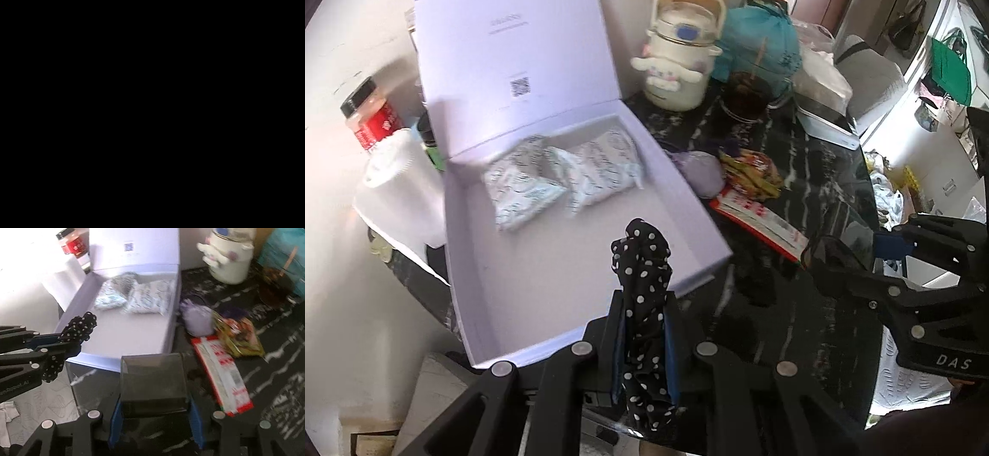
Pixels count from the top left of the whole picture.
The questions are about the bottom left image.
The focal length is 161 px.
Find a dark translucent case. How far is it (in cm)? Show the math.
Location: (154, 383)
Edge pixels: (120, 387), (186, 383)
Apparent size = √((186 − 120)² + (387 − 383)²) = 66 px
Actual size ≈ 4.2 cm
Distance from the camera = focal length × actual size ÷ apparent size = 161 × 4.2 ÷ 66 = 10.2 cm
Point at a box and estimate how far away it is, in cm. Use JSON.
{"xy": [130, 328], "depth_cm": 31.7}
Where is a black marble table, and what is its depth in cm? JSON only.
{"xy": [287, 370], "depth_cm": 21.7}
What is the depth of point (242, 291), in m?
0.321
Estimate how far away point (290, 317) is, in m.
0.264
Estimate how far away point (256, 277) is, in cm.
33.7
